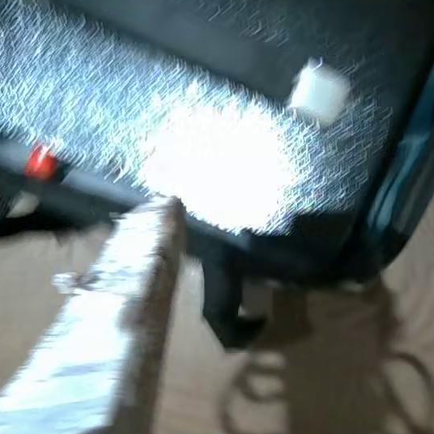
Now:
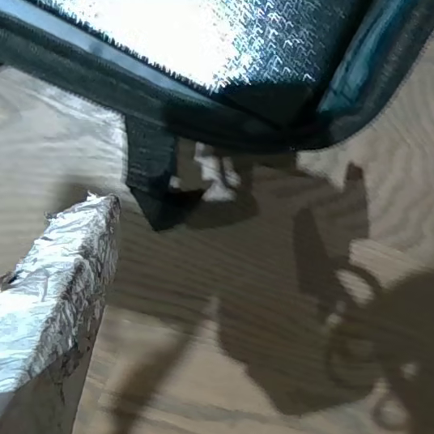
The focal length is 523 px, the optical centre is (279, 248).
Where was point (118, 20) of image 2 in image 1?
[199, 201]
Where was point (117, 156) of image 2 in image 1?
[192, 290]
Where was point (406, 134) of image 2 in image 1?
out of view
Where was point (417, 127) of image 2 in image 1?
out of view
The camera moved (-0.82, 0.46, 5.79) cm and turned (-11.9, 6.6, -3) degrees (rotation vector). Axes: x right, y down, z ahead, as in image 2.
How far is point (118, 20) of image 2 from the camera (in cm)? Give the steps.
In image 1: (199, 201)
Lens distortion: small
Without the rotation = (199, 201) rotated by (11.9, -6.6, 3) degrees = (137, 79)
Disparity in y = 79 - 20 = 59 px
Pixels from centre = 79 - 248 = -169 px
Depth = (focal length × move down - pixels from centre × move ahead) / disparity = (523 × 0.46 - (-169) × 5.79) / 59 = (240.58 - (-978.51)) / 59 = 1219.09 / 59 = 20.7 cm
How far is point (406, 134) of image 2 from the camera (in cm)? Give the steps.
In image 1: out of view, so can't triangulate
Estimated depth ≈ 38.6 cm
